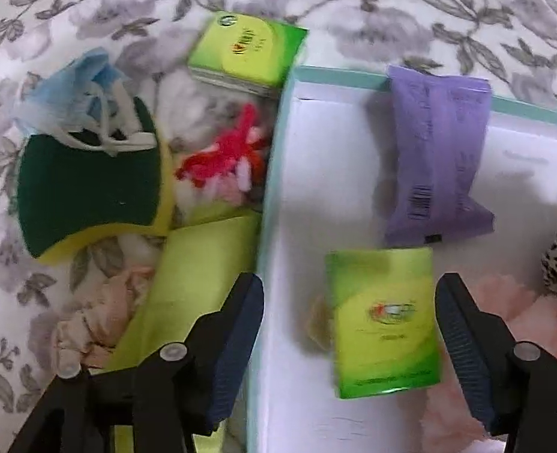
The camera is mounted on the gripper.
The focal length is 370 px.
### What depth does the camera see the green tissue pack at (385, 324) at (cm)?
Roughly 15 cm.

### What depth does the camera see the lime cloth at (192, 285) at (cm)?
Roughly 18 cm.

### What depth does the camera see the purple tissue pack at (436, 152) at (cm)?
Roughly 17 cm.

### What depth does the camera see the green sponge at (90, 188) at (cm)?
Roughly 18 cm.

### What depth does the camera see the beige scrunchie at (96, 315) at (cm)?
Roughly 17 cm.

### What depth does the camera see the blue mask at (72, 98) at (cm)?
Roughly 17 cm.

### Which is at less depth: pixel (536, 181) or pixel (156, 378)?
Pixel (156, 378).

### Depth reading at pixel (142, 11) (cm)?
Roughly 25 cm.

